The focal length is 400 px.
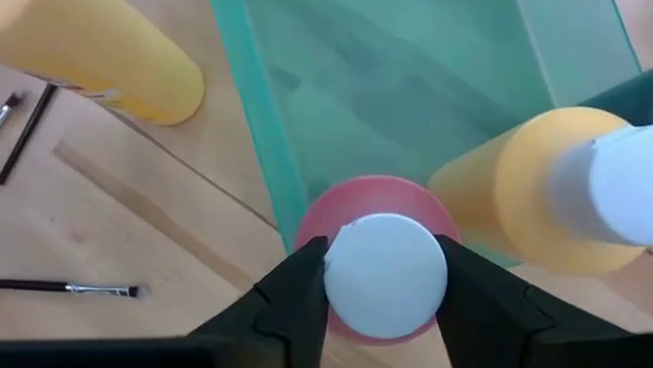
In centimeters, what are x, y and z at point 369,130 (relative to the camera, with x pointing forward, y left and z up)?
(25.4, -2.8, 3.4)

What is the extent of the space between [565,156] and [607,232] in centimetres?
2.2

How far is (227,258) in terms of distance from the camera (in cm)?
25.7

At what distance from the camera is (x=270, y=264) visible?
0.255 metres

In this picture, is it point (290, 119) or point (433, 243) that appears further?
point (290, 119)

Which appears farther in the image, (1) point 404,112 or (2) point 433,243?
(1) point 404,112

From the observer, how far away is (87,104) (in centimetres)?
27.1

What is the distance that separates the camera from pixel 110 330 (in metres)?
0.260

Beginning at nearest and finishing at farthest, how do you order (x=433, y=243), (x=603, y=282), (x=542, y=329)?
1. (x=542, y=329)
2. (x=433, y=243)
3. (x=603, y=282)

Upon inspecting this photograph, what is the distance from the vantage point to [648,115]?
0.365 ft

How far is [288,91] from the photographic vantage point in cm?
26.0

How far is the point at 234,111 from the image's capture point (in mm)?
262

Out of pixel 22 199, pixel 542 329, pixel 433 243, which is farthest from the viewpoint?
pixel 22 199

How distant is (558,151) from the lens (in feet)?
0.336

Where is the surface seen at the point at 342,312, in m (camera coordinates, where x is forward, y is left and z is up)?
(0.088, -0.004, -0.029)

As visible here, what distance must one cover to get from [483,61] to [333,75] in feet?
0.317

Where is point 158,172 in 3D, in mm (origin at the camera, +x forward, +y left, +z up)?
(264, 108, 7)

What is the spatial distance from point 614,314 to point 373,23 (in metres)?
0.239

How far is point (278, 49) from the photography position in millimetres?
262

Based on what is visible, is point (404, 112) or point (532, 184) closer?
point (532, 184)

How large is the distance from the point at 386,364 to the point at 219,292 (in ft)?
0.376

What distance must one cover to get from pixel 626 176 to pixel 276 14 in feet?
0.766

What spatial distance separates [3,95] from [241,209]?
0.584 ft
